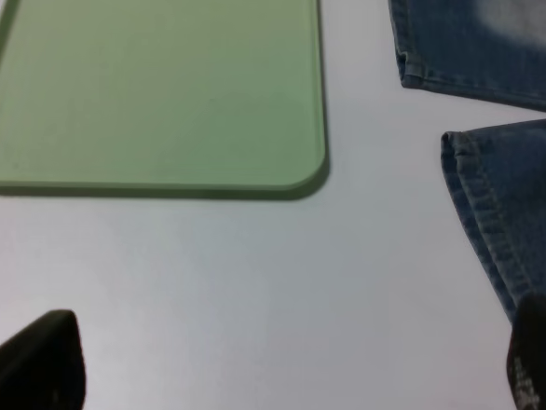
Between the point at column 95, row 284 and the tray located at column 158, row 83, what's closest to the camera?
the point at column 95, row 284

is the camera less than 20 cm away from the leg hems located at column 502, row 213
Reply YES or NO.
NO

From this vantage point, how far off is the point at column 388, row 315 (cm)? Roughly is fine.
33 cm

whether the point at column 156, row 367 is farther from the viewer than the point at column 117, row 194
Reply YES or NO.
NO

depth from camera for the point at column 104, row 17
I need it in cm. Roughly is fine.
44 cm

